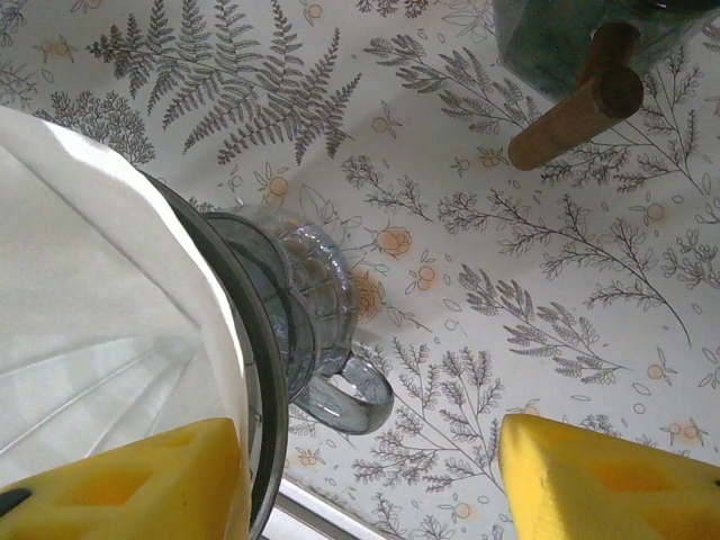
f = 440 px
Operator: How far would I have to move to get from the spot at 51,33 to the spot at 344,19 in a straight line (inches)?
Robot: 6.8 inches
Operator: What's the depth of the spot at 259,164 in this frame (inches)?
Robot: 9.9 inches
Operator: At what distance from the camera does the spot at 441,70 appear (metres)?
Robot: 0.243 metres
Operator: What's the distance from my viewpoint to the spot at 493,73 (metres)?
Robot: 0.242 metres
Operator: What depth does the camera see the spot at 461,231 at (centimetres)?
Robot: 24.7 centimetres
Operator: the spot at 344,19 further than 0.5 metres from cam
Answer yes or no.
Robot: No
